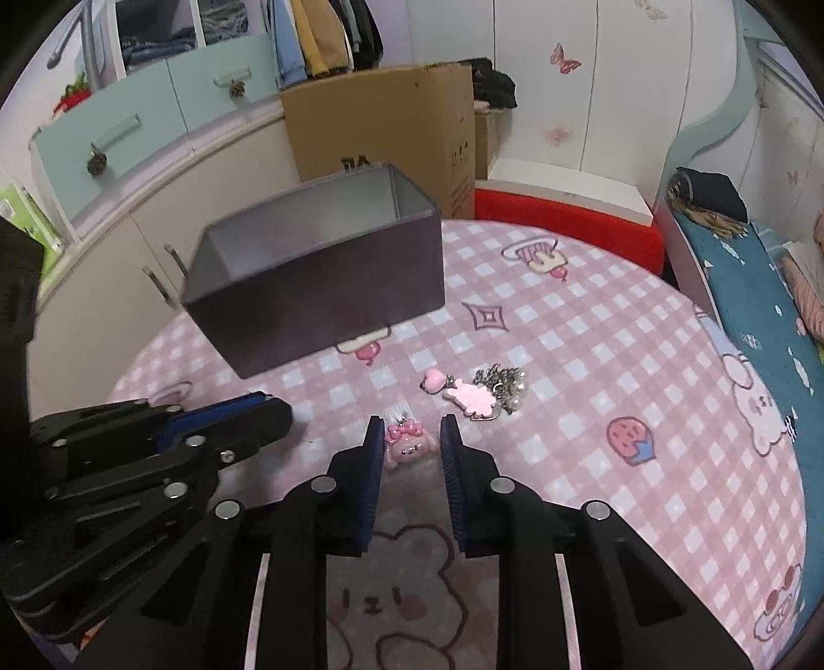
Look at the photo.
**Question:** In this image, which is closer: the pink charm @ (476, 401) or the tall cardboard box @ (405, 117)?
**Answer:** The pink charm

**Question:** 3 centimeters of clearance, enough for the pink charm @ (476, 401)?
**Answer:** Yes

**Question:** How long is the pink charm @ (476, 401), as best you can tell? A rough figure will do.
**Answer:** 3 centimeters

